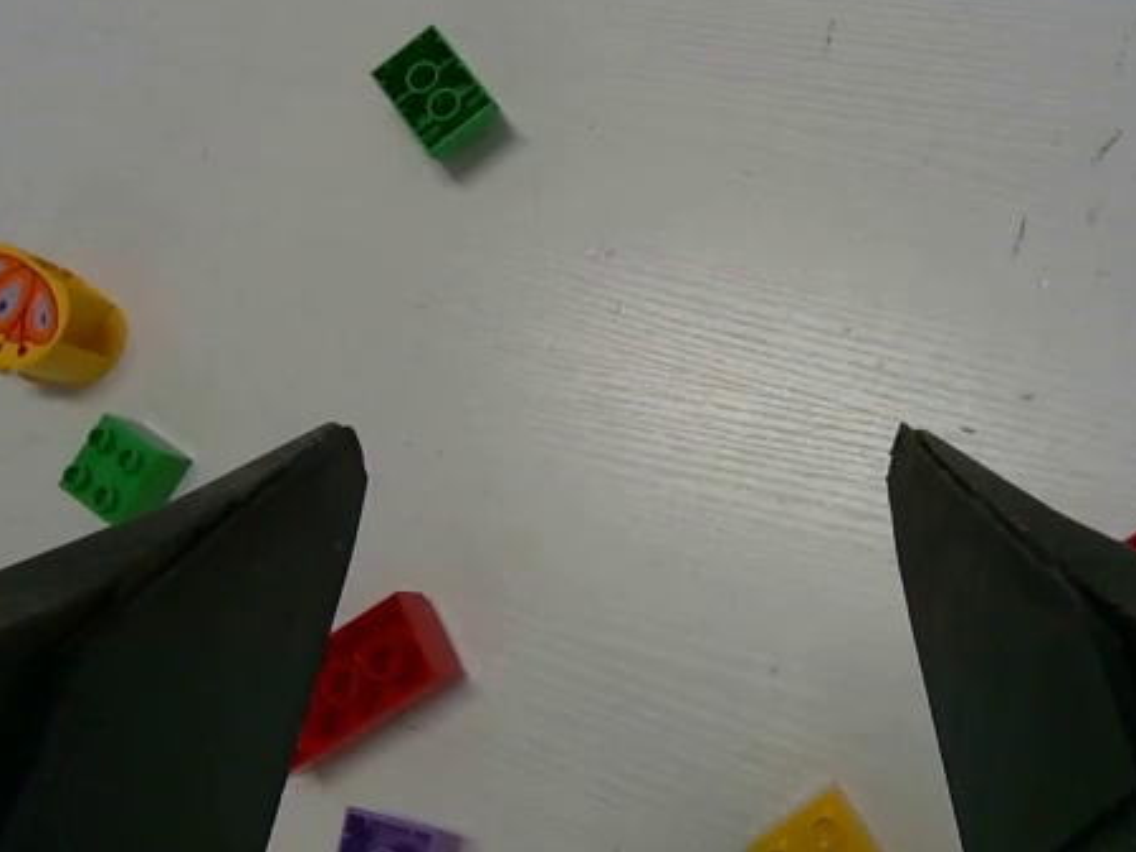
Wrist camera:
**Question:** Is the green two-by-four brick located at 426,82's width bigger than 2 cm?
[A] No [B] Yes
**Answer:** B

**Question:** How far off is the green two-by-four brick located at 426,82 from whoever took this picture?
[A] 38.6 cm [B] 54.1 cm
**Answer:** A

